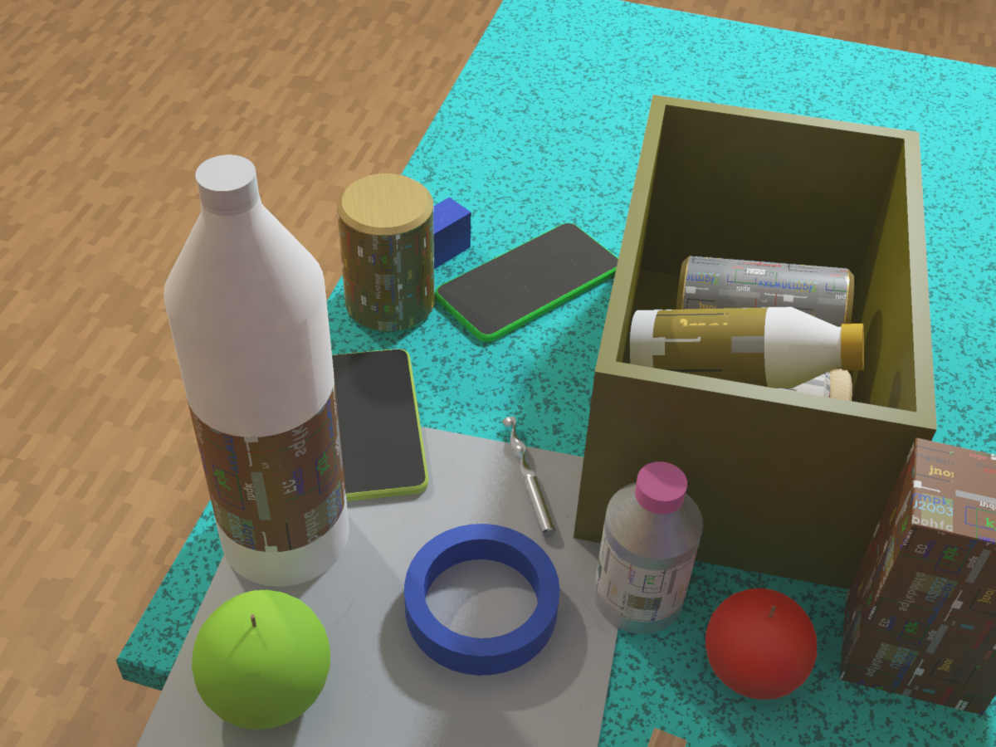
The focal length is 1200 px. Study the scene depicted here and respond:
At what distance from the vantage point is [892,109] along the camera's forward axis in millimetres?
1220

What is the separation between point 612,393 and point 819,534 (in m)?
0.178

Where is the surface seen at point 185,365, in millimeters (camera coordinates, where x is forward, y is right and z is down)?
(672, -175, -4)

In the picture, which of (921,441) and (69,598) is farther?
(69,598)

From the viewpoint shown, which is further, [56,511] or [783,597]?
[56,511]

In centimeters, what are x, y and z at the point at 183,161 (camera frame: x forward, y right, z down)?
(243.9, -63.8, -43.0)

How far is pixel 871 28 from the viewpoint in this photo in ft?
9.431

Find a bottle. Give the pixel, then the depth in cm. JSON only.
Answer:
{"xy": [745, 344], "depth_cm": 76.5}

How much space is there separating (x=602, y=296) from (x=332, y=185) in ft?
4.853

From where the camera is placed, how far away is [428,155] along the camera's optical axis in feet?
3.751

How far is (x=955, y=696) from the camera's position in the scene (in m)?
0.753

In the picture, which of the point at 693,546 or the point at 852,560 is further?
the point at 852,560

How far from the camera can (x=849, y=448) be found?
72.1 cm

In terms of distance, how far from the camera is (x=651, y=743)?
718 millimetres

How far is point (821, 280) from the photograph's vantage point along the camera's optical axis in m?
0.850

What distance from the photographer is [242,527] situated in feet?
2.504

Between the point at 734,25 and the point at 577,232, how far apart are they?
16.38 inches

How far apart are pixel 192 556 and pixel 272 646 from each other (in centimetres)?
15.6
